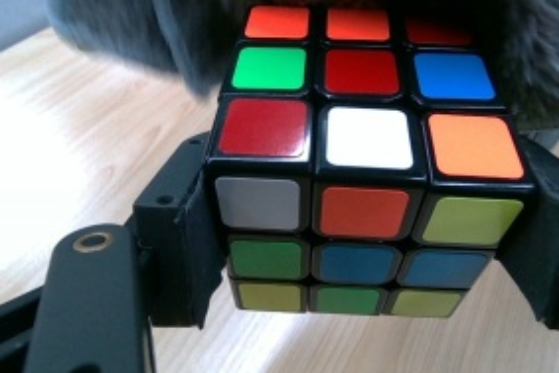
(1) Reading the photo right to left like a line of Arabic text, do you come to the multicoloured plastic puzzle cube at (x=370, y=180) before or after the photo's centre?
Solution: before
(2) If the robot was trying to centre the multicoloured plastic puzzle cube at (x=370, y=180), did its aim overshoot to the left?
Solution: yes
